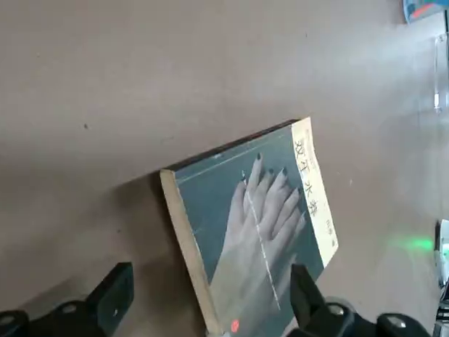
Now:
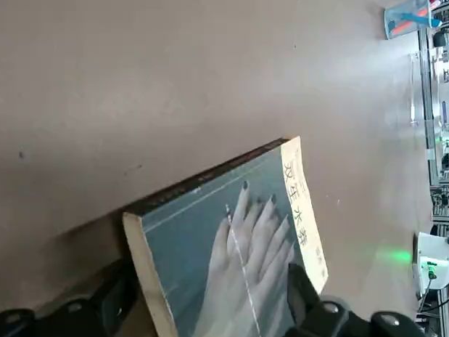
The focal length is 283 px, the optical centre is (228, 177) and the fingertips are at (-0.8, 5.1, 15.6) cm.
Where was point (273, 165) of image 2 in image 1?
[284, 141]
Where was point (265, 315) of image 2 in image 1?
[277, 270]
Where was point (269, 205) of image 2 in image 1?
[281, 176]
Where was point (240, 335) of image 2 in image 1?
[255, 280]
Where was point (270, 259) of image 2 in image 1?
[281, 222]
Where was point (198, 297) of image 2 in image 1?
[219, 242]
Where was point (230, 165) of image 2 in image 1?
[246, 138]
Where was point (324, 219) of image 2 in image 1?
[335, 195]
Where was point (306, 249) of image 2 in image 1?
[316, 219]
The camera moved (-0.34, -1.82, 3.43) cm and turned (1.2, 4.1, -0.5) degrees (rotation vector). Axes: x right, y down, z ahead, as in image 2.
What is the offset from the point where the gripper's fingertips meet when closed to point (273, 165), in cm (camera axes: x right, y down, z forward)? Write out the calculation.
In image 1: (284, 141)
Lens distortion: small
Without the rotation = (284, 141) rotated by (-1.2, -4.1, 0.5) degrees = (263, 148)
Parallax in y = 148 - 165 = -17 px
Pixels from centre = 148 - 177 = -29 px
Depth = (focal length * move down - pixels from centre * move ahead) / parallax = (283 * (-1.82) - (-29) * 3.43) / (-17) = (-515.06 - (-99.47)) / (-17) = -415.59 / (-17) = 24.4 cm
Right of the camera = (x - centre x) * depth / focal length = (273 - 228) * 24.4 / 283 = 3.9 cm
Down from the camera = (y - centre y) * depth / focal length = (165 - 177) * 24.4 / 283 = -1.0 cm
Offset = (right, down, depth) - fingertips = (3.9, -1.0, 24.4) - (-0.8, 5.1, 15.6) = (4.7, -6.1, 8.8) cm
Between the fingers? no
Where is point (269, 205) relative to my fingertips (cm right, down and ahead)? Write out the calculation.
In image 1: (281, 176)
Lens distortion: small
Without the rotation = (281, 176) rotated by (-1.2, -4.1, 0.5) degrees = (260, 182)
Parallax in y = 182 - 205 = -23 px
Pixels from centre = 182 - 177 = 5 px
Depth = (focal length * move down - pixels from centre * move ahead) / parallax = (283 * (-1.82) - 5 * 3.43) / (-23) = (-515.06 - 17.15) / (-23) = -532.21 / (-23) = 23.1 cm
Right of the camera = (x - centre x) * depth / focal length = (269 - 228) * 23.1 / 283 = 3.3 cm
Down from the camera = (y - centre y) * depth / focal length = (205 - 177) * 23.1 / 283 = 2.3 cm
Offset = (right, down, depth) - fingertips = (3.3, 2.3, 23.1) - (-0.8, 5.1, 15.6) = (4.1, -2.8, 7.5) cm
Between the fingers? no
